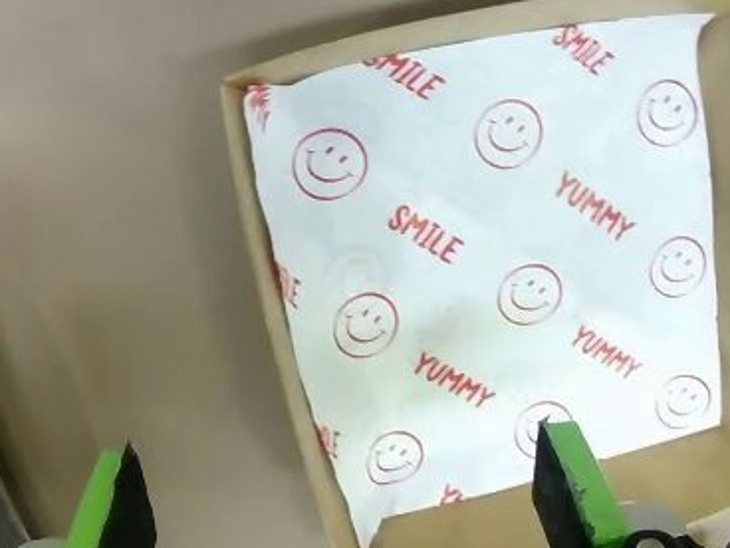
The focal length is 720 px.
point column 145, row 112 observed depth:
17.2 centimeters
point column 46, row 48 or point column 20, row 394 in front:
point column 46, row 48
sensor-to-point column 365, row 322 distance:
19.3 centimeters
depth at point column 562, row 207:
18.7 centimeters
